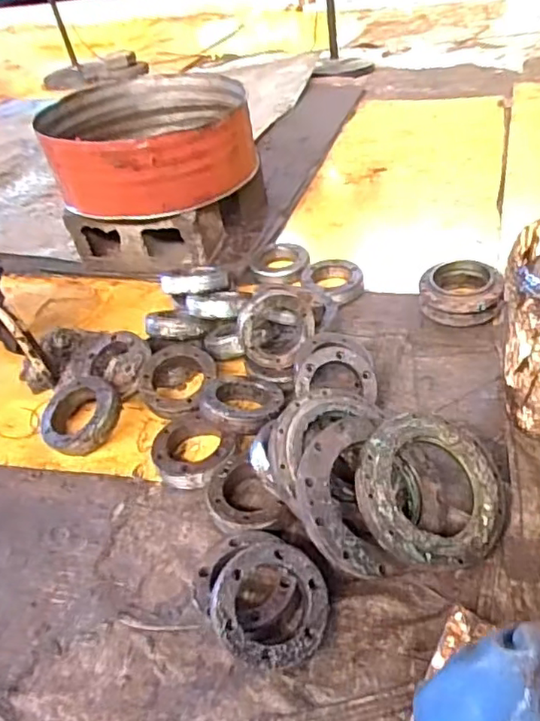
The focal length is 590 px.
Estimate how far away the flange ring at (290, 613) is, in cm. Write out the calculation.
Endpoints: (270, 539), (271, 669)
Actual size ≈ 18.9 cm
Size in pixels = √((271 - 270)² + (669 - 539)²) = 130 px
Distance = focal length × actual size / size in pixels = 590 × 18.9 / 130 = 85.8 cm
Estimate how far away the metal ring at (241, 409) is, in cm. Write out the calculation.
Endpoints: (198, 404), (285, 404)
Actual size ≈ 17.5 cm
Size in pixels = 285 - 198 = 87 px
Distance = focal length × actual size / size in pixels = 590 × 17.5 / 87 = 118.7 cm
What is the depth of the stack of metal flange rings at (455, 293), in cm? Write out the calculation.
Endpoints: (418, 292), (503, 292)
Actual size ≈ 20.1 cm
Size in pixels = 503 - 418 = 85 px
Distance = focal length × actual size / size in pixels = 590 × 20.1 / 85 = 139.5 cm
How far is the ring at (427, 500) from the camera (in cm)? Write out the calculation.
Endpoints: (429, 414), (429, 568)
Actual size ≈ 24.7 cm
Size in pixels = 568 - 414 = 154 px
Distance = focal length × actual size / size in pixels = 590 × 24.7 / 154 = 94.6 cm
